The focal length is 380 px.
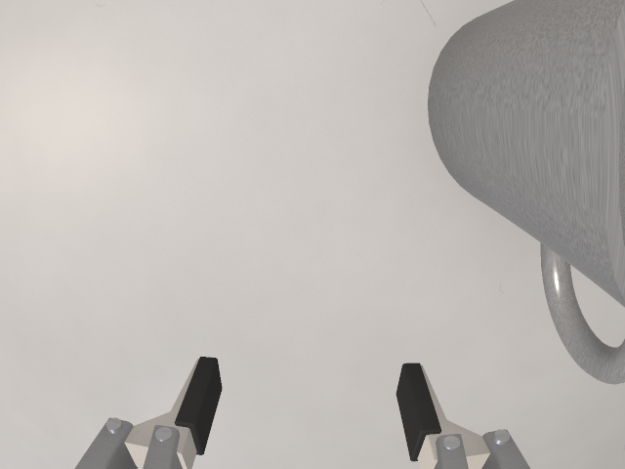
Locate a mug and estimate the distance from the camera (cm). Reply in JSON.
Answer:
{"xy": [560, 154], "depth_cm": 4.4}

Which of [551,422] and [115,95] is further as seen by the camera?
[551,422]

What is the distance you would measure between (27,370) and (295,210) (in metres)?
0.164

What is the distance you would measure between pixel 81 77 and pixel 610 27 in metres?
0.136

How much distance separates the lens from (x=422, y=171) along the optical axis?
0.112 metres

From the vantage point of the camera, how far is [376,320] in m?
0.131

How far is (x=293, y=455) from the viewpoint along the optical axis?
15.8 centimetres

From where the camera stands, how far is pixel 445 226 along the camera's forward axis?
0.118 meters

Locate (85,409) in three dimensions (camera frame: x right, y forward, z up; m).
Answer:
(-0.116, 0.153, -0.089)

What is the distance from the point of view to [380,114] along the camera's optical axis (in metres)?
0.107

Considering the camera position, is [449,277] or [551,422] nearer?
[449,277]

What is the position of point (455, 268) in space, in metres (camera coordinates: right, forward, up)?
(0.050, 0.123, -0.012)

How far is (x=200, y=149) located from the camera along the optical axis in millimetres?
110

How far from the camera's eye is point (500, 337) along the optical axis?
13.4cm

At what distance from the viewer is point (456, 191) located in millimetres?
114

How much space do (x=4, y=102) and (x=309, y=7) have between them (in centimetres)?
11.7

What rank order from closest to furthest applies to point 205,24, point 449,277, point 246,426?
point 205,24, point 449,277, point 246,426
